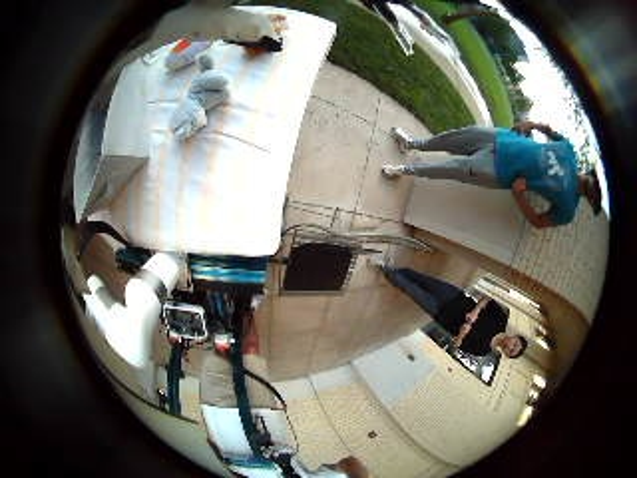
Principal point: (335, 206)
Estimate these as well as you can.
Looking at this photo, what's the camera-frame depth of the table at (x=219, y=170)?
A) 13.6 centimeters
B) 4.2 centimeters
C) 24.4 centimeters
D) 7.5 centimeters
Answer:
C)
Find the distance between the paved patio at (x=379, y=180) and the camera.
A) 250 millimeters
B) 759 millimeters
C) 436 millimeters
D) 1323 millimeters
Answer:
D)
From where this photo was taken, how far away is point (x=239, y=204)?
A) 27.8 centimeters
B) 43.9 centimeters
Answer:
A)
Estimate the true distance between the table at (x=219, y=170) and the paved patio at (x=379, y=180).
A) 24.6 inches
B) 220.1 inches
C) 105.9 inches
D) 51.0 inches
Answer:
D)
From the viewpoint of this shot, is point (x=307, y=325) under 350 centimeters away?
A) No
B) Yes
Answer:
B)
